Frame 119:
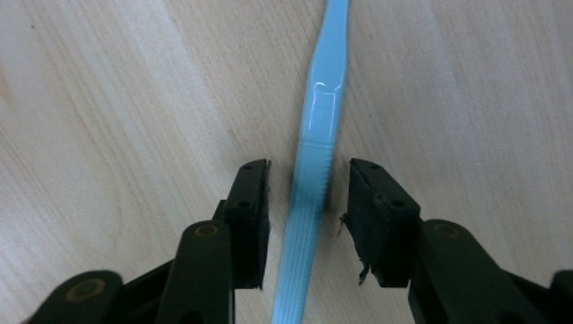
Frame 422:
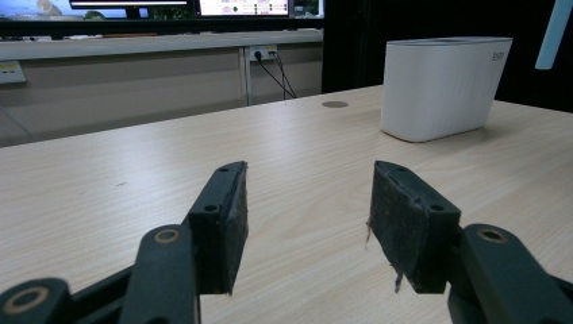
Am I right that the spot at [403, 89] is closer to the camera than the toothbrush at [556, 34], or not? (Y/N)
N
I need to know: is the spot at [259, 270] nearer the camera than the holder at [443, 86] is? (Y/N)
Y
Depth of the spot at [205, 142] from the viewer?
37.2 cm
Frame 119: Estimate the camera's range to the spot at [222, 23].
10.2 cm
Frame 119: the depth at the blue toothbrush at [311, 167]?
10.8 cm
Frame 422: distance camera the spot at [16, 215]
23.3 cm
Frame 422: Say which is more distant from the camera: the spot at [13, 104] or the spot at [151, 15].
the spot at [151, 15]
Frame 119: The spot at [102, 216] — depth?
12.1 cm
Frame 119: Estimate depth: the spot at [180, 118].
11.0 cm
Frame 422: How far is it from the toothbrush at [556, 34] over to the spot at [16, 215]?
48.3 cm
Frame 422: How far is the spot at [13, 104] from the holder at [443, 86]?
154.8 cm
